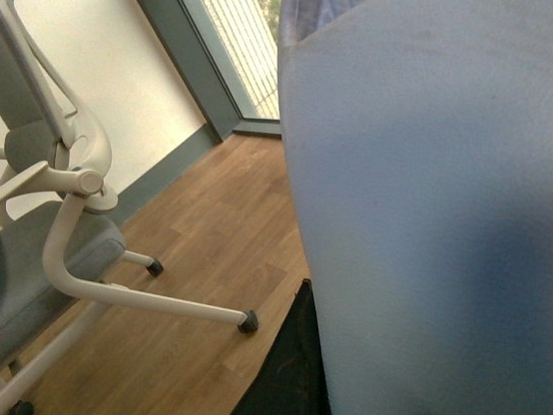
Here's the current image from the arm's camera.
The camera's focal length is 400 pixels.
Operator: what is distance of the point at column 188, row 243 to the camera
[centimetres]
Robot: 131.9
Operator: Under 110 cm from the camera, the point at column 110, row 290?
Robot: yep
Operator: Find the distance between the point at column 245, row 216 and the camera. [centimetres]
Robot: 129.1
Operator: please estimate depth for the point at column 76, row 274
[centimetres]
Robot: 69.0
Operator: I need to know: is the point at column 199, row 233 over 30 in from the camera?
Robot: yep
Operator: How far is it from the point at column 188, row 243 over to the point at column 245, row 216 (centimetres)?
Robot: 21.1
